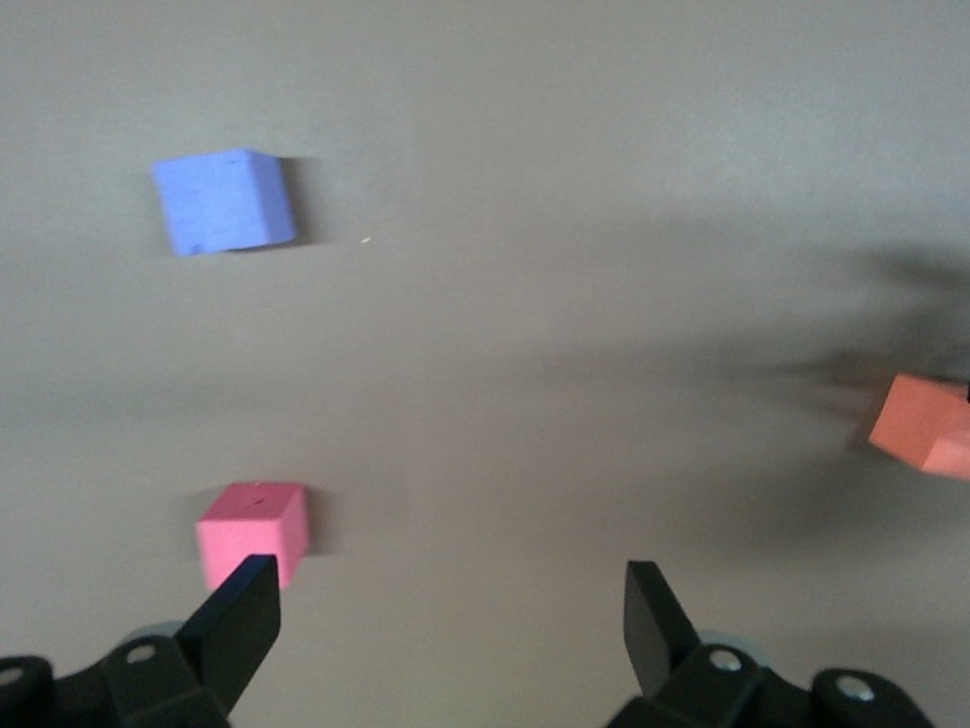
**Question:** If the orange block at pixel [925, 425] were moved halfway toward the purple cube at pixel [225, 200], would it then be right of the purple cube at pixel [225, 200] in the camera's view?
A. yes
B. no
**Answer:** A. yes

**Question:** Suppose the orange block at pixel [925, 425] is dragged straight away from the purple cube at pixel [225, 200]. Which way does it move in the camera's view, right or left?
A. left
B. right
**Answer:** B. right

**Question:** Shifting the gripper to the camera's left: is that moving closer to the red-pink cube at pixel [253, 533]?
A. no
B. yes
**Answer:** B. yes

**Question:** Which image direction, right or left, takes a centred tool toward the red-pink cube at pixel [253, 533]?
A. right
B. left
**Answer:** B. left

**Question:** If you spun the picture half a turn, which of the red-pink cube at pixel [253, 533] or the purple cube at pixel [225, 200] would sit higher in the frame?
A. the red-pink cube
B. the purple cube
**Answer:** A. the red-pink cube

